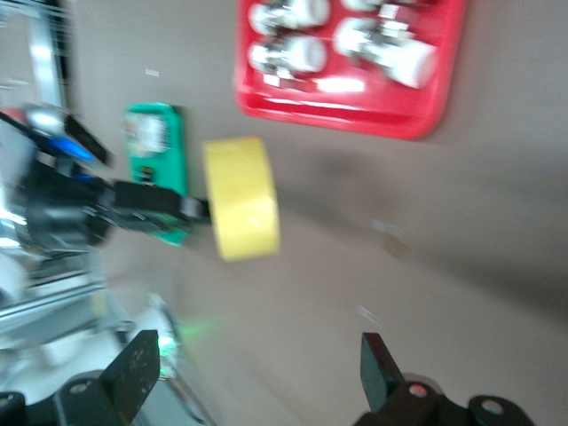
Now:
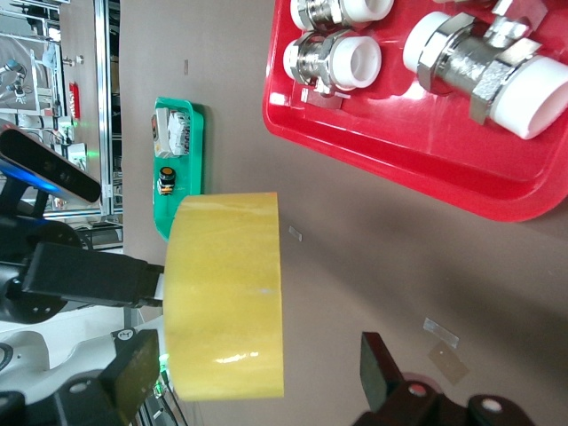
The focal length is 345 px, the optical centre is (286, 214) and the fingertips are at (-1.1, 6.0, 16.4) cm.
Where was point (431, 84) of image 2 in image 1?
[357, 62]
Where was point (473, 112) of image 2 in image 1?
[382, 75]
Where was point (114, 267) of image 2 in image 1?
[162, 193]
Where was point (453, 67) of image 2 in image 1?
[369, 50]
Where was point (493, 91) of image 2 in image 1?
[392, 62]
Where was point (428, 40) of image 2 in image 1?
[352, 35]
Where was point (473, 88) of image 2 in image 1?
[381, 61]
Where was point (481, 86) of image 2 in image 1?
[385, 60]
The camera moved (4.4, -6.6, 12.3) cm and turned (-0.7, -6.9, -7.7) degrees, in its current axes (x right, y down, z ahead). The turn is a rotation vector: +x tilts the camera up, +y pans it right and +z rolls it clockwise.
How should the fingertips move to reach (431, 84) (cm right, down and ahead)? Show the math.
Match in image 1: (357, 62)
Lens distortion: small, but the parallax is too slight for a reliable depth
Estimated depth ≈ 23.2 cm
Right of the camera ≈ 9.9 cm
Down from the camera ≈ -8.8 cm
From the fingertips = (right, down, depth) - fingertips = (9.9, -8.8, 23.2) - (-1.1, 6.0, 16.4) = (11.0, -14.8, 6.8) cm
Between the fingers? no
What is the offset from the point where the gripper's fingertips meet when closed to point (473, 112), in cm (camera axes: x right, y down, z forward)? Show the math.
Match in image 1: (382, 75)
Lens distortion: small
Corrected for the turn = (382, 75) rotated by (0.7, 6.9, 7.7) degrees = (448, 81)
Shift in y = 81 - 112 = -31 px
Pixels from centre = 81 - 214 = -133 px
Depth = (focal length * move down - pixels from centre * move ahead) / shift = (345 * (-6.6) - (-133) * 12.3) / (-31) = (-2277 - (-1635.9)) / (-31) = -641.1 / (-31) = 20.7 cm
Right of the camera ≈ 11.4 cm
Down from the camera ≈ -6.2 cm
From the fingertips = (right, down, depth) - fingertips = (11.4, -6.2, 20.7) - (-1.1, 6.0, 16.4) = (12.5, -12.2, 4.3) cm
Between the fingers? no
